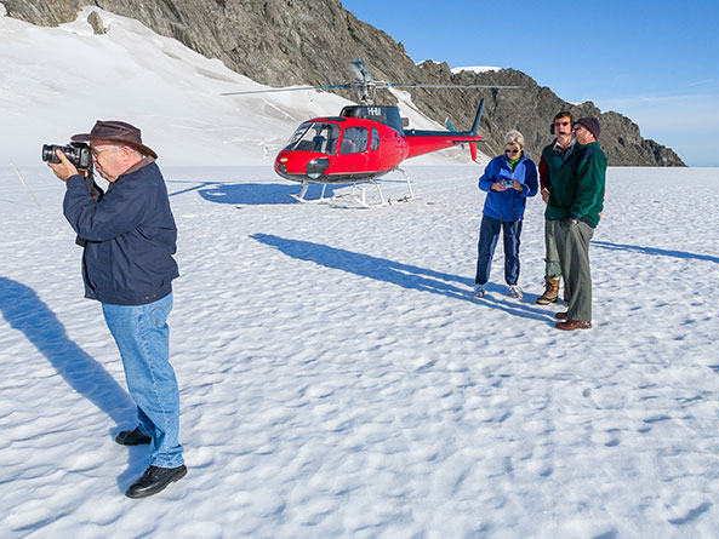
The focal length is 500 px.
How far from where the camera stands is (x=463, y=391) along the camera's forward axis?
372 centimetres

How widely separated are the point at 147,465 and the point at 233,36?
71894 mm

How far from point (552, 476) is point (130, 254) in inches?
99.5

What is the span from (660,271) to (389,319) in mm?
4231

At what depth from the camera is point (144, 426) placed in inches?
111

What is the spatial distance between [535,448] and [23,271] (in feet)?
22.7

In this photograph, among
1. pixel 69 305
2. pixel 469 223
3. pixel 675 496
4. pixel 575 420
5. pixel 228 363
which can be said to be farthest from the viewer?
pixel 469 223

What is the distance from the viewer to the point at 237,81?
56.1 m

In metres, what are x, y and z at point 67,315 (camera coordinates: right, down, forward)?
(-3.09, 0.49, 5.29)

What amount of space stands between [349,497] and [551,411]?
161 centimetres

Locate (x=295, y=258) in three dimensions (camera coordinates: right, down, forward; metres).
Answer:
(-1.01, -0.17, 7.82)

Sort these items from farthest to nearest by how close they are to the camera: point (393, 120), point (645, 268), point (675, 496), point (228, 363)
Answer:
point (393, 120)
point (645, 268)
point (228, 363)
point (675, 496)

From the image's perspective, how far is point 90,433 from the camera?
3234 millimetres

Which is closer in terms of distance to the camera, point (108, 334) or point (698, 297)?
point (108, 334)

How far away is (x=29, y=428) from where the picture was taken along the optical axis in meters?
3.30

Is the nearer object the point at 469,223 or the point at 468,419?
the point at 468,419

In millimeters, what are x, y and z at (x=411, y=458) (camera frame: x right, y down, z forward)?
(310, 1123, 2950)

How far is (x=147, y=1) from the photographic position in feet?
201

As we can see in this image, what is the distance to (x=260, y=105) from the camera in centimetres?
5077

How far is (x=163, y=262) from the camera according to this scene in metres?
2.50

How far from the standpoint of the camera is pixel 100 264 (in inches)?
95.0

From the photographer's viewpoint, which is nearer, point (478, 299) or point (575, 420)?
point (575, 420)

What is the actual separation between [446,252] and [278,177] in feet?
48.9
